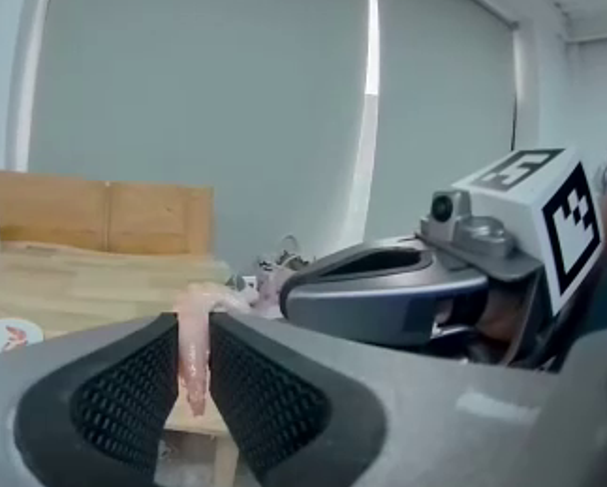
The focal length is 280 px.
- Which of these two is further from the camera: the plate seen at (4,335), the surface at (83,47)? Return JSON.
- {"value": "surface at (83,47)"}
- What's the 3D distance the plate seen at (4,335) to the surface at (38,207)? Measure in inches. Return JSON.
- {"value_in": 26.1}
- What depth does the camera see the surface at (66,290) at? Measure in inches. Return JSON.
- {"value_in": 24.1}
